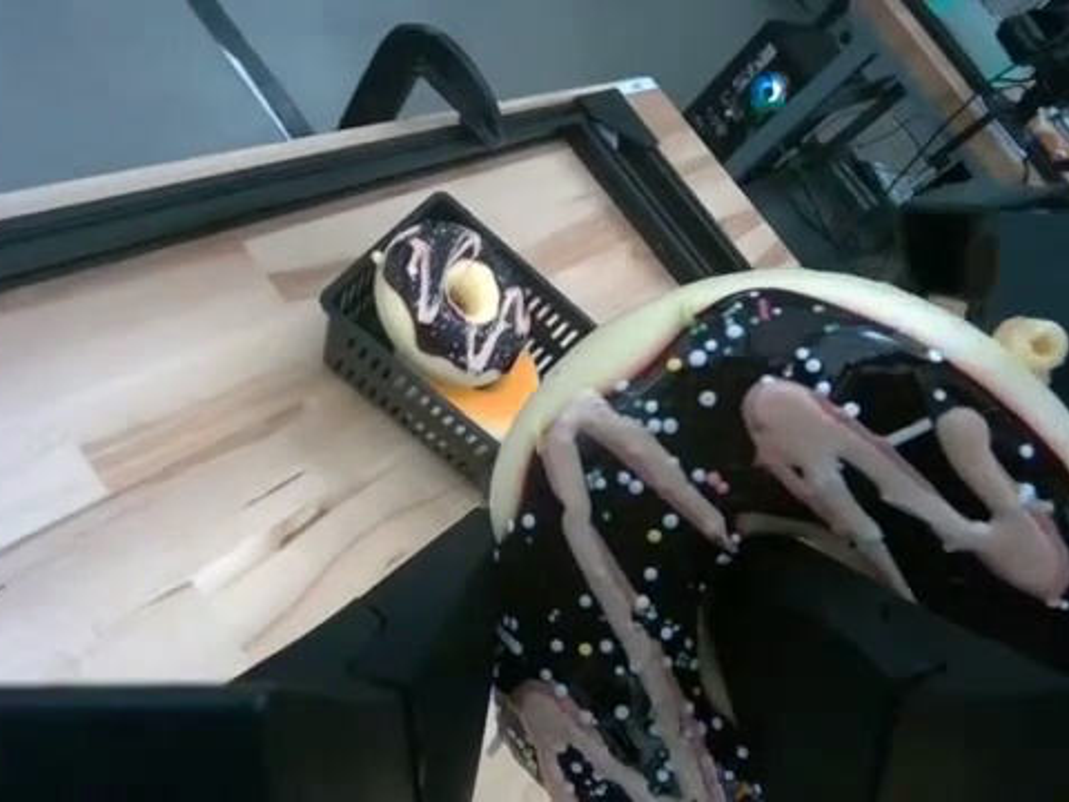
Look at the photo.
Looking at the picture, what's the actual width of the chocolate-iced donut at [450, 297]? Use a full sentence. The physical width of the chocolate-iced donut at [450, 297] comes out to 81mm.
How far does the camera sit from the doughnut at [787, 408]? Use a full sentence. The picture puts the doughnut at [787, 408] at a depth of 78mm.
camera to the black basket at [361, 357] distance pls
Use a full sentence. From where the picture was taken, the black basket at [361, 357] is about 339mm away.
